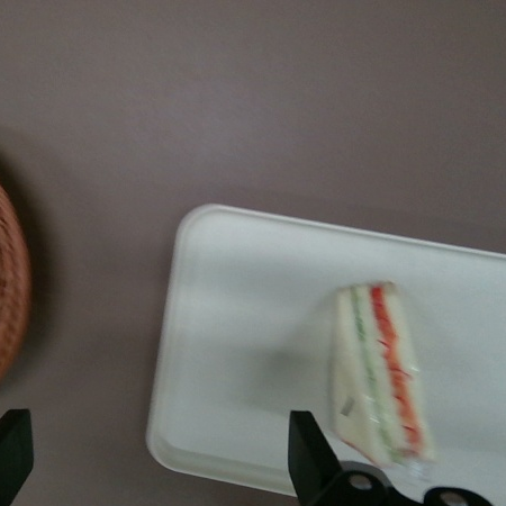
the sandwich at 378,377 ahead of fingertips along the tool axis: 0.146 meters
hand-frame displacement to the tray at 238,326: right by 0.053 meters, down by 0.035 meters and forward by 0.241 meters
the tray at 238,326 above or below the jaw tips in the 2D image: above
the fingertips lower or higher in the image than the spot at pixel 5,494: higher
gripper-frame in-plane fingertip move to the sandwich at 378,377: right by 0.145 meters and down by 0.046 meters
